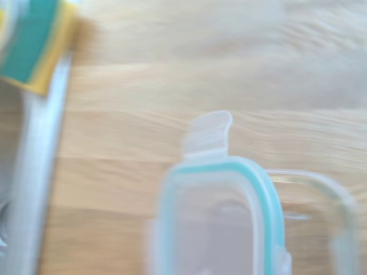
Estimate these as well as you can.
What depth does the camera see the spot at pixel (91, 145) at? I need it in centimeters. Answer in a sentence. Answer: The range from the camera to the spot at pixel (91, 145) is 36.4 centimeters.
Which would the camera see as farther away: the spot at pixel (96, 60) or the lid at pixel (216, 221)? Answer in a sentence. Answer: From the camera's viewpoint, the farther of the spot at pixel (96, 60) and the lid at pixel (216, 221) is the spot at pixel (96, 60).
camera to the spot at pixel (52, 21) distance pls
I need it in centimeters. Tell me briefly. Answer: The depth of the spot at pixel (52, 21) is 39.3 centimeters.
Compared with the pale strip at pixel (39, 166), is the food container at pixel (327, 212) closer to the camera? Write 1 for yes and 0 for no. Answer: 1
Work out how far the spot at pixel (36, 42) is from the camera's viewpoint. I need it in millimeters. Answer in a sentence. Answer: The distance between the lens and the spot at pixel (36, 42) is 394 millimeters.
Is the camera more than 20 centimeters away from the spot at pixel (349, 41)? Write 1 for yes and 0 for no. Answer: 1
